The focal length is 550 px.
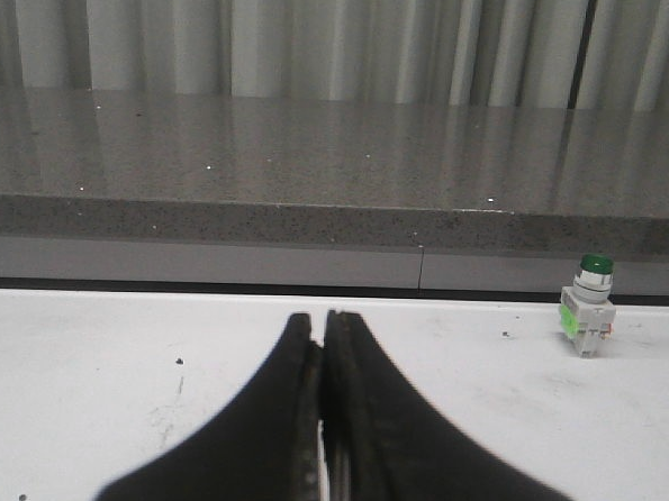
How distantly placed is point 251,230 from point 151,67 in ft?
2.413

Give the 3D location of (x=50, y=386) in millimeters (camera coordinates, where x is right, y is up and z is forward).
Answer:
(-206, -99, 405)

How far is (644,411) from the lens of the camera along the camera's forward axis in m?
0.409

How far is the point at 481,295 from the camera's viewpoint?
566mm

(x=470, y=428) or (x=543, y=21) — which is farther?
(x=543, y=21)

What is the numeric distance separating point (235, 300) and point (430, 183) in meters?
0.234

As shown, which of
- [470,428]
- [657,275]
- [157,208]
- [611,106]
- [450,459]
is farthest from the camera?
[611,106]

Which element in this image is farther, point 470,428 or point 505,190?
point 505,190

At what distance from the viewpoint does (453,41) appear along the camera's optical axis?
3.496 feet

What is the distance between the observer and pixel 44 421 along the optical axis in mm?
373

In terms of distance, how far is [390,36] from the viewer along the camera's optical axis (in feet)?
3.490

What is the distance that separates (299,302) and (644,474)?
302 millimetres

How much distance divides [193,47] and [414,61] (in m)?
0.429

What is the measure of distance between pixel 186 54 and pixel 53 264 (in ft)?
2.134

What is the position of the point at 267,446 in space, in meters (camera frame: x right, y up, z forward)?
(-0.008, -0.024, 0.070)

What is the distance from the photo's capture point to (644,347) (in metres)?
0.486

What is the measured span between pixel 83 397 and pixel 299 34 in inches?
34.26

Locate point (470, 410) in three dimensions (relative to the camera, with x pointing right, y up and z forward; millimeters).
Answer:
(97, -114, 403)

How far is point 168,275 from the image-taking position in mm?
542

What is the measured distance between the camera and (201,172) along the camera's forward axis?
1.923ft

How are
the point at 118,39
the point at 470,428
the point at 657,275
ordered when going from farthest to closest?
the point at 118,39, the point at 657,275, the point at 470,428

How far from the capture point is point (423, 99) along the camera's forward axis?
111.1 centimetres

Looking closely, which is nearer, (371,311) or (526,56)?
(371,311)
